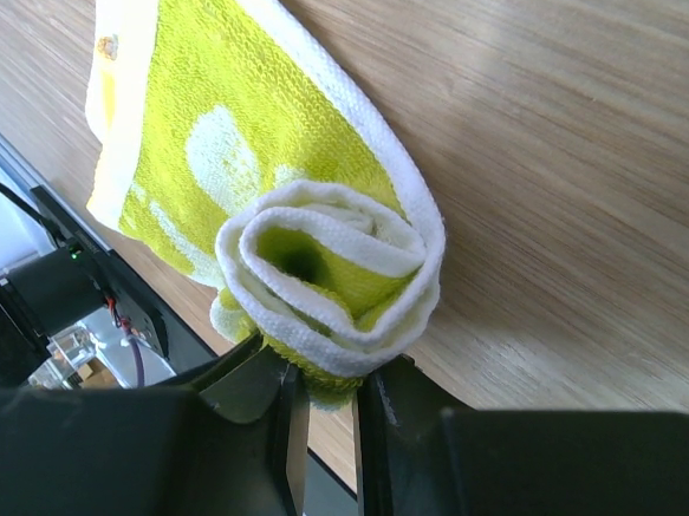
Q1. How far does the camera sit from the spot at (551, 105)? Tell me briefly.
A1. Around 81 millimeters.

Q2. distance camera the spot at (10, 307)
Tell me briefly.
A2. 348 millimeters, roughly.

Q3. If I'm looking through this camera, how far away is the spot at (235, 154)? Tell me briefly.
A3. It's about 144 millimeters away.

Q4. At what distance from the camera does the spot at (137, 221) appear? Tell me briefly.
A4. 192 millimeters from the camera.

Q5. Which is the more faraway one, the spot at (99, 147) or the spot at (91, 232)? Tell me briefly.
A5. The farther one is the spot at (91, 232).

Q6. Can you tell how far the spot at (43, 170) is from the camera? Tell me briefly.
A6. Approximately 396 millimeters.

